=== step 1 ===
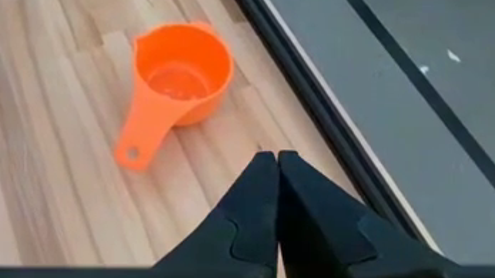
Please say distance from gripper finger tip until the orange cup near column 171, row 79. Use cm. Around 33.9 centimeters
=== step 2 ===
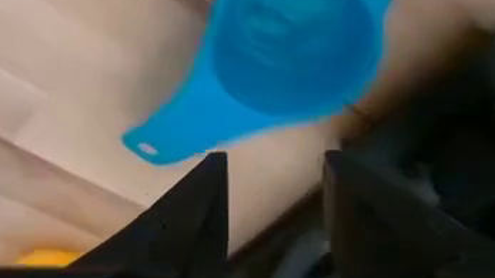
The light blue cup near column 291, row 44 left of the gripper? Nope
